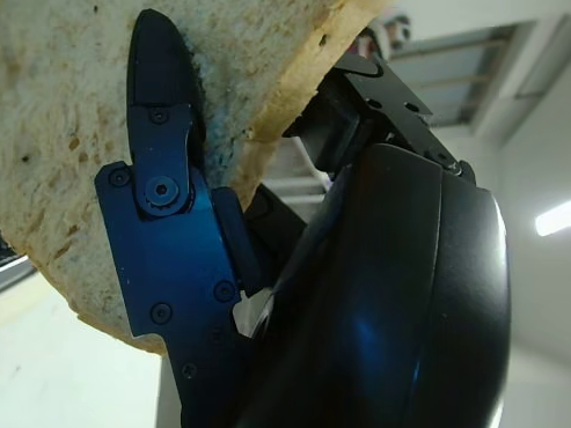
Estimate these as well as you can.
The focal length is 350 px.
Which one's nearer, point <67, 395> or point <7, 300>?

Point <7, 300>.

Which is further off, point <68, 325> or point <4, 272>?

Point <68, 325>.

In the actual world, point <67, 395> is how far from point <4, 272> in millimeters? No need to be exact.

About 288 mm.

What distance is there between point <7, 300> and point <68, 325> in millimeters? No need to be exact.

About 249 mm.

